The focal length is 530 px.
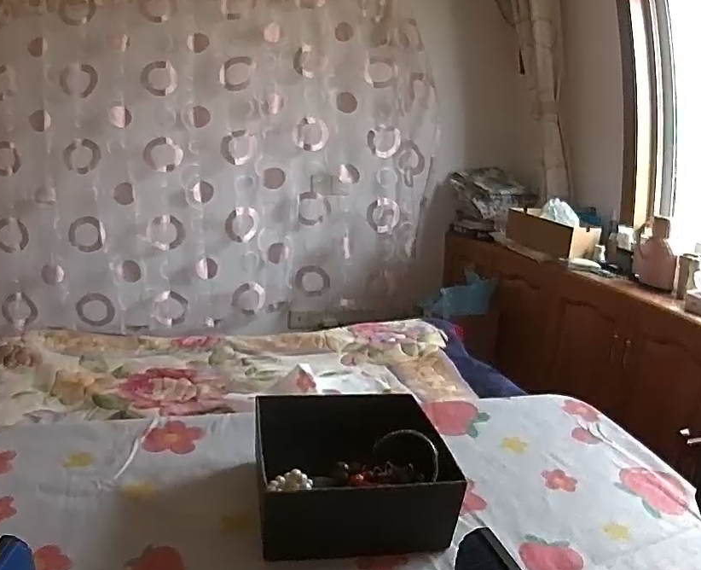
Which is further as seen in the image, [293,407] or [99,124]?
[99,124]

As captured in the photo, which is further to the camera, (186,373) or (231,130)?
(231,130)

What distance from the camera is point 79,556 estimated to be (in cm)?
26.0

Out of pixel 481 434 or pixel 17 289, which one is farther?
pixel 17 289

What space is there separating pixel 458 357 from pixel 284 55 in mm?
1391

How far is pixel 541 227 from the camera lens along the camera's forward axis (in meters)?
1.877

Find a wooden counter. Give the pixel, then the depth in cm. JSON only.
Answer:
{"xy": [674, 339], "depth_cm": 127.7}

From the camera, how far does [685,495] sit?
0.382 m

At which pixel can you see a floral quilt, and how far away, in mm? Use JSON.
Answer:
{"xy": [212, 371], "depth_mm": 1230}

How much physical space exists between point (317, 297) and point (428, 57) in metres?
1.214

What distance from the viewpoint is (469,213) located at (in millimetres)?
2319

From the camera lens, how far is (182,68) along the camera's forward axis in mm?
1882

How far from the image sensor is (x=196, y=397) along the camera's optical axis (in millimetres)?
1078

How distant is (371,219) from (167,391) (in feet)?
4.484

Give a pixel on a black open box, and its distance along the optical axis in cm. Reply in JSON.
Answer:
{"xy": [357, 508], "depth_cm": 28.4}

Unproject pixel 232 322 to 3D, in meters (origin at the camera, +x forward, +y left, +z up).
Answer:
(2.168, 0.495, -0.153)

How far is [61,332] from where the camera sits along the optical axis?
4.304 ft

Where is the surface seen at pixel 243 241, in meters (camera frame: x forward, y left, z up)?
(2.118, 0.431, 0.181)

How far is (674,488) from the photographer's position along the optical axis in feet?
1.292

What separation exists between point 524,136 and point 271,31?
120.1 centimetres

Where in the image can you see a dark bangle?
[406,445]
